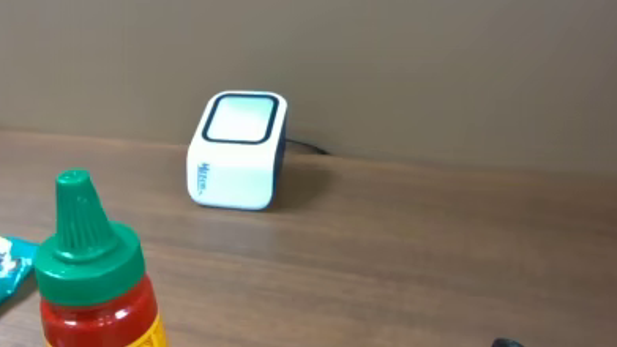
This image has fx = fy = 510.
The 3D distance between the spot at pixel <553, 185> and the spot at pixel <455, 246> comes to 19 cm.
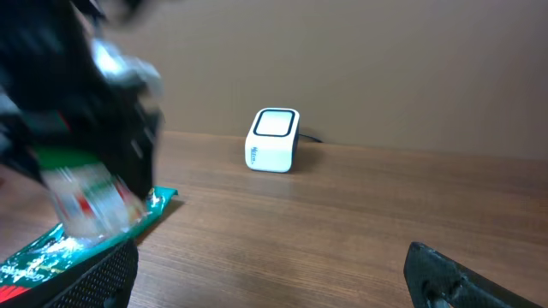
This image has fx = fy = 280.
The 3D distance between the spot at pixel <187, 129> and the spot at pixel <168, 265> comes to 47 cm.
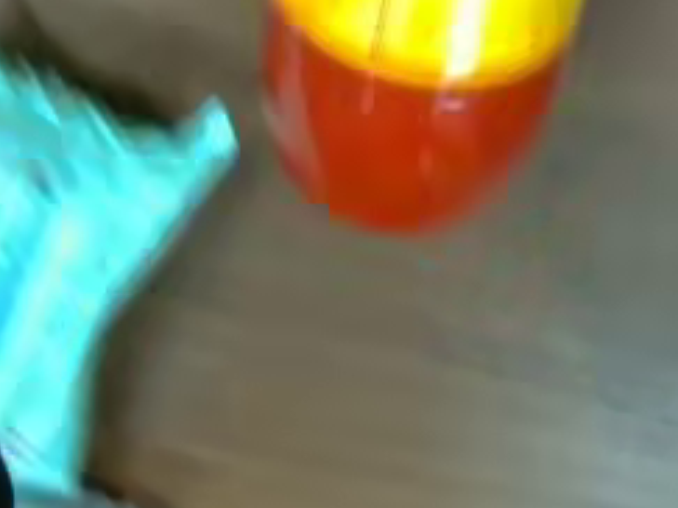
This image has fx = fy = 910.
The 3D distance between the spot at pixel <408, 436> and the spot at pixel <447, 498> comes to 3 cm.
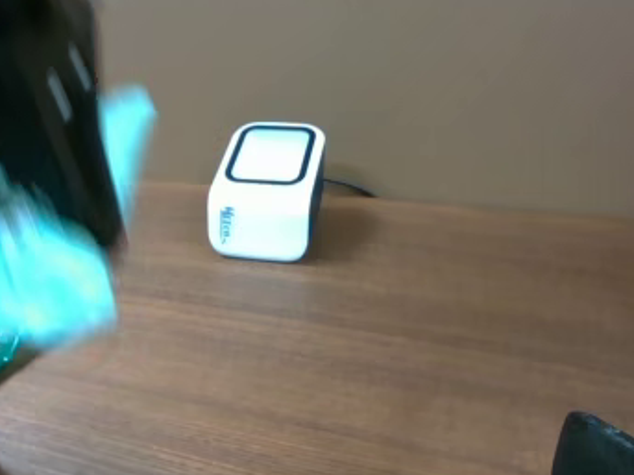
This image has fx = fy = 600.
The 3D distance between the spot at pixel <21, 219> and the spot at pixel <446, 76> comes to 50 cm.
